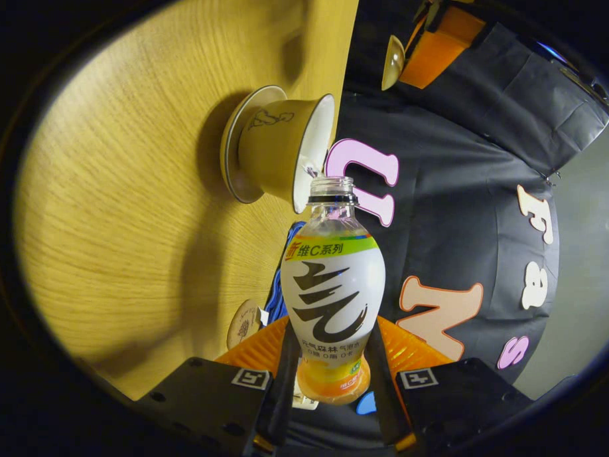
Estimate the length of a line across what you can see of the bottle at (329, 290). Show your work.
Physical size ≈ 5.2 cm
Edges: (282, 290), (383, 290)
Apparent size = 383 − 282 = 101 px
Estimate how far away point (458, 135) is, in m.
0.784
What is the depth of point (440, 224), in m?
0.743
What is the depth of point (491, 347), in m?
0.535
